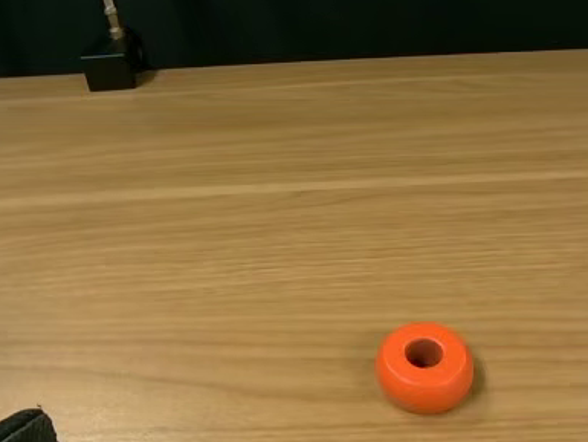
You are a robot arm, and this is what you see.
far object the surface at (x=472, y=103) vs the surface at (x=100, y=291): the surface at (x=472, y=103)
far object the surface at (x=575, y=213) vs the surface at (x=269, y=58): the surface at (x=269, y=58)
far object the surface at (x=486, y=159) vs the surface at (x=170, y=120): the surface at (x=170, y=120)
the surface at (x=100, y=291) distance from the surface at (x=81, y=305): 0.013 m
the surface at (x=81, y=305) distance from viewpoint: 0.343 m
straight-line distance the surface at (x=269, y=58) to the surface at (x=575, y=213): 0.464 m
